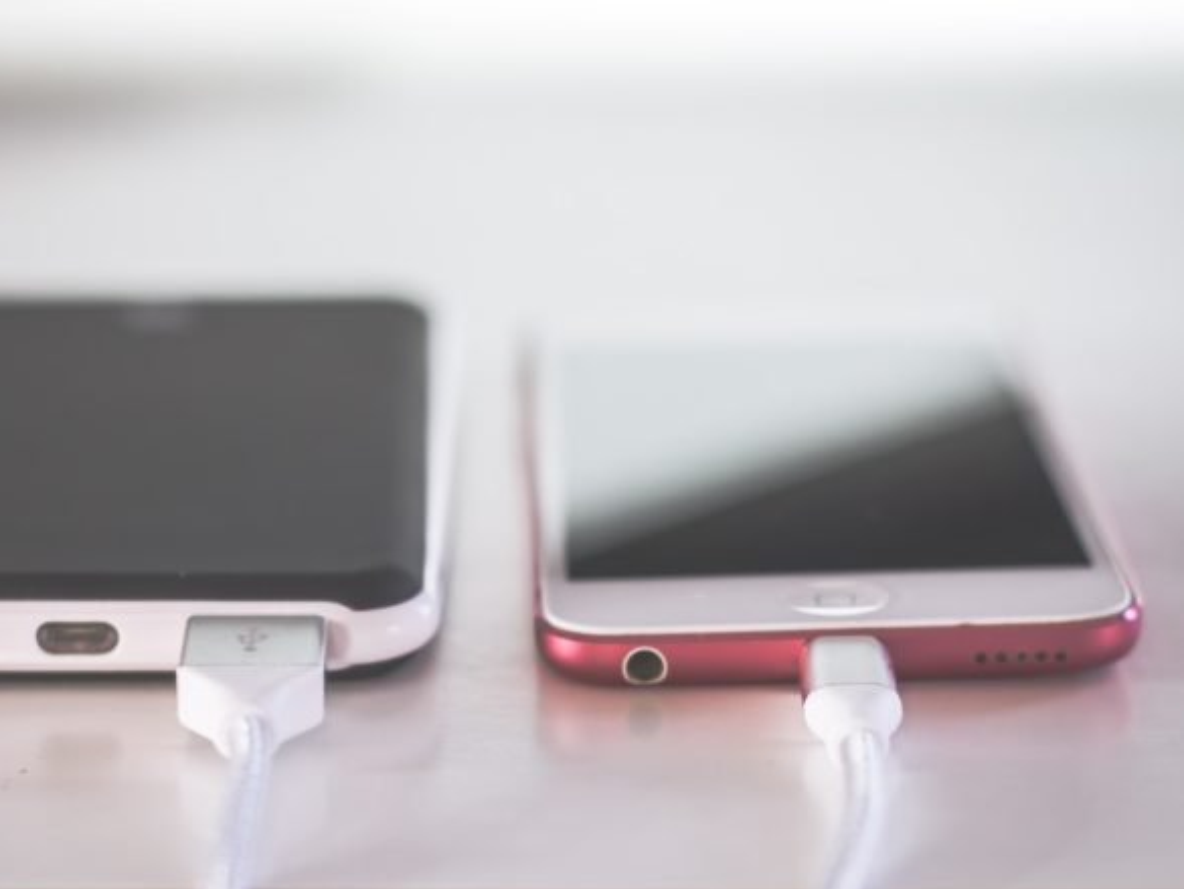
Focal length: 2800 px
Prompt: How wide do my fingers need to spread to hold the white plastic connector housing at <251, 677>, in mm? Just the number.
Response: 15

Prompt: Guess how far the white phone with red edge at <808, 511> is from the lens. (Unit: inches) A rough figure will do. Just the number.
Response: 12

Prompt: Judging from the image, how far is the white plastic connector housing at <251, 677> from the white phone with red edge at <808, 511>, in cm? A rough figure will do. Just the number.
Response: 6

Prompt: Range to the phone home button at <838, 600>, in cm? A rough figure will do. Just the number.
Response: 28

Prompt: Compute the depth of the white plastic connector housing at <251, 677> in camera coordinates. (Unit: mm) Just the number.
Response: 266

